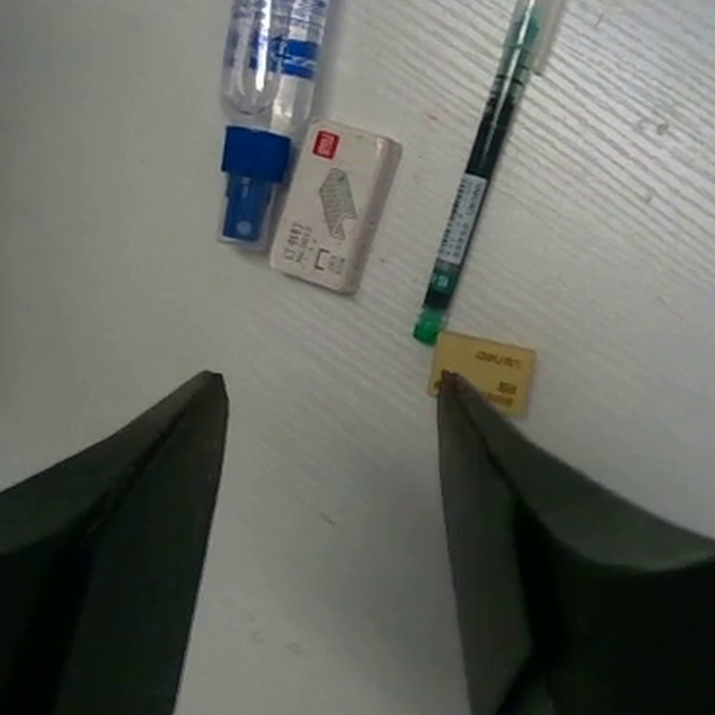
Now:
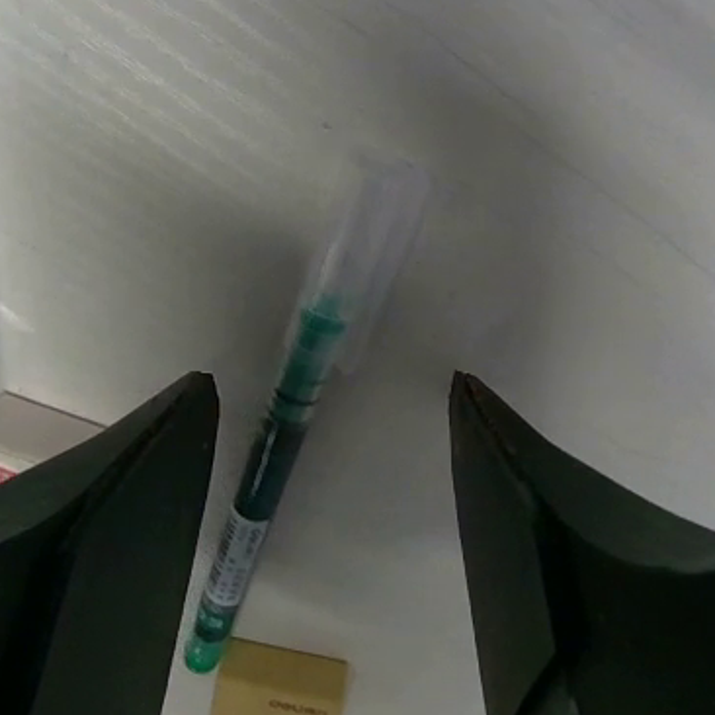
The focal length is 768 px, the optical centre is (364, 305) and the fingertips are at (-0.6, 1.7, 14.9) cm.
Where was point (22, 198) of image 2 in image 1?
out of view
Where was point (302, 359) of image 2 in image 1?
[516, 50]
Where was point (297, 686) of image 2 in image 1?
[498, 345]
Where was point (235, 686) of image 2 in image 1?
[452, 340]
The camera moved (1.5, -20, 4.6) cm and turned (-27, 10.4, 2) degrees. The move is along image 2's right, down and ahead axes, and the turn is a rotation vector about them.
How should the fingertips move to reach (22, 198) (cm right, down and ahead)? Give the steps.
Match in image 1: out of view, so can't triangulate
Estimated depth ≈ 13.8 cm
Right of the camera = (x − centre x) × depth ÷ focal length = (22 − 364) × 13.8 ÷ 768 = -6.1 cm
Down from the camera = (y − centre y) × depth ÷ focal length = (198 − 305) × 13.8 ÷ 768 = -1.9 cm
Offset = (right, down, depth) − fingertips = (-6.1, -1.9, 13.8) − (-0.6, 1.7, 14.9) = (-5.5, -3.6, -1.1) cm
If I closed now, would that point be between the fingertips? no
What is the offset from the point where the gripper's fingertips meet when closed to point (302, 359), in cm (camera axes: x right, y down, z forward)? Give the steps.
Match in image 1: (516, 50)
Lens distortion: small
With the camera's turn undone = (516, 50) rotated by (27, -10.4, -2) degrees = (380, -465)
Disparity in y = -465 − 359 = -824 px
Pixels from centre = -465 − 305 = -770 px
Depth = (focal length × move down − pixels from centre × move ahead) ÷ disparity = (768 × (-20) − (-770) × 4.6) ÷ (-824) = (-15360 − (-3542)) ÷ (-824) = -11818 ÷ (-824) = 14.3 cm
Right of the camera = (x − centre x) × depth ÷ focal length = (302 − 364) × 14.3 ÷ 768 = -1.2 cm
Down from the camera = (y − centre y) × depth ÷ focal length = (359 − 305) × 14.3 ÷ 768 = 1.0 cm
Offset = (right, down, depth) − fingertips = (-1.2, 1.0, 14.3) − (-0.6, 1.7, 14.9) = (-0.6, -0.7, -0.6) cm
If I closed now, would that point be between the fingertips? yes
